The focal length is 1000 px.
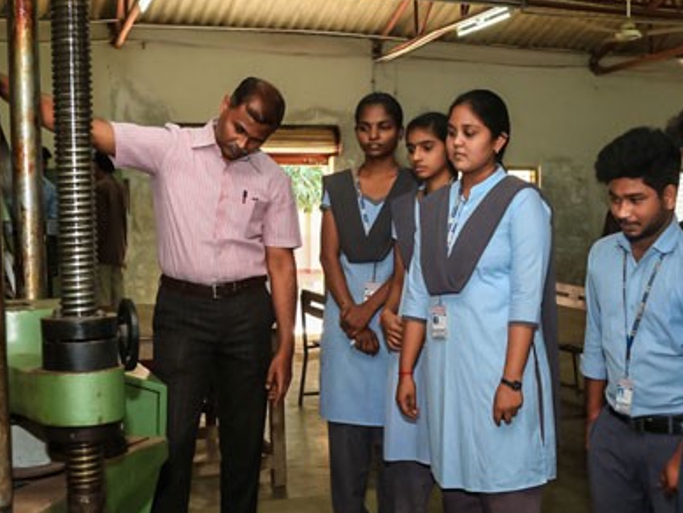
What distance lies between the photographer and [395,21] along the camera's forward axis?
35.5 feet

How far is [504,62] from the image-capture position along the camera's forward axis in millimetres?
11904

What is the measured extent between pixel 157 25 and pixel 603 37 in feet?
17.0

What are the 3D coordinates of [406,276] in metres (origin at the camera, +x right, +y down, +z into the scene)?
(0.19, 0.06, 2.98)

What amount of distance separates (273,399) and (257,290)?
1.29 ft

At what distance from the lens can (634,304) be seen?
2.56m

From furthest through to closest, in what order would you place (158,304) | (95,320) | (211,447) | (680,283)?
(211,447), (158,304), (680,283), (95,320)

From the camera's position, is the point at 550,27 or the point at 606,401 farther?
the point at 550,27

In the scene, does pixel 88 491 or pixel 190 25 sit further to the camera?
pixel 190 25

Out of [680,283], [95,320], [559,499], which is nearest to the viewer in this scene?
[95,320]

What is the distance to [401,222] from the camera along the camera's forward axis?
305 cm

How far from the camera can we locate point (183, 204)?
2.94 m

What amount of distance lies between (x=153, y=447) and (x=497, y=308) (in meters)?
1.16

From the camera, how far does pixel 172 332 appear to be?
2913 millimetres

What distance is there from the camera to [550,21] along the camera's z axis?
1150cm

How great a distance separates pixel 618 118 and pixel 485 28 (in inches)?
88.1

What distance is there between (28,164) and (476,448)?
1414mm

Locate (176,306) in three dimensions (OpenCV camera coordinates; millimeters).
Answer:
(-463, 143, 2917)

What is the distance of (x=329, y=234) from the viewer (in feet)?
11.4

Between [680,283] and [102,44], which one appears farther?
[102,44]

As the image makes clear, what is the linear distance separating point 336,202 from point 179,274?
69cm

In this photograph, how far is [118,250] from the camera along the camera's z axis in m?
6.95

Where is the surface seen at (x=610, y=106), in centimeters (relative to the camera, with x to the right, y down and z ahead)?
(335, -188, 1233)
